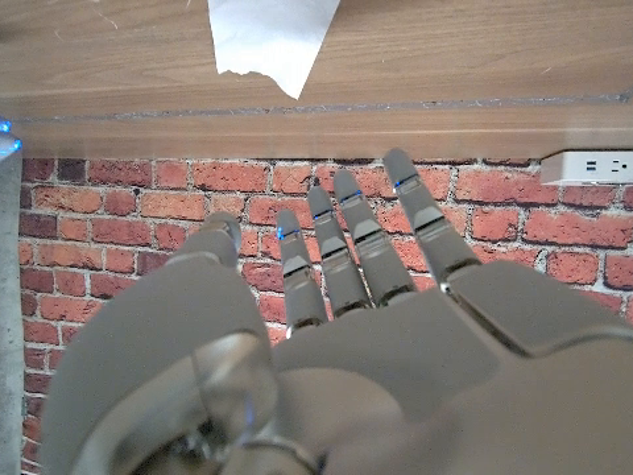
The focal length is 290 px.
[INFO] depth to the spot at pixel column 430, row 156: 55.7 cm
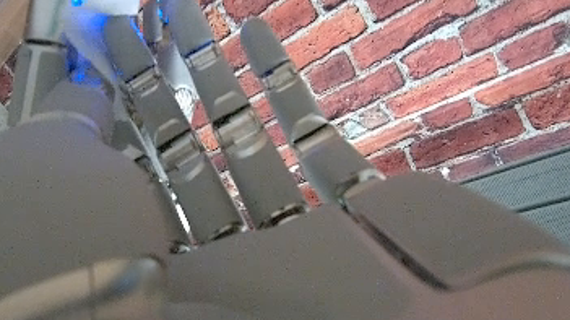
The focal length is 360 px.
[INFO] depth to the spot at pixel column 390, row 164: 88.9 cm
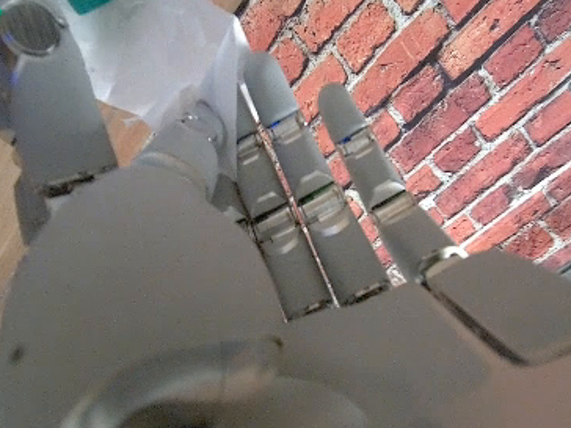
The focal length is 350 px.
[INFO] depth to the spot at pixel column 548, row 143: 67.5 cm
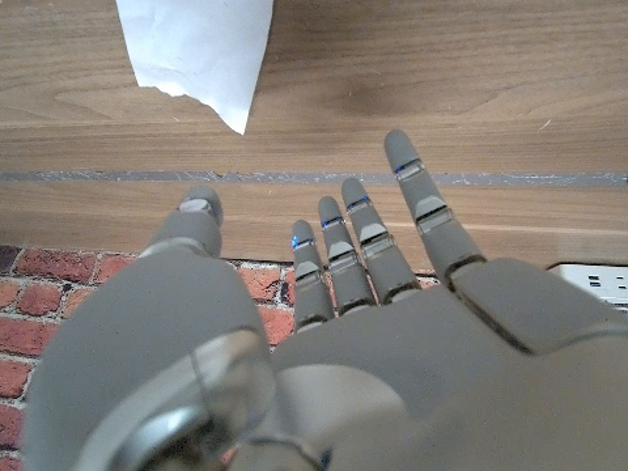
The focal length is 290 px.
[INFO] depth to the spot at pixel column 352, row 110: 20.9 cm
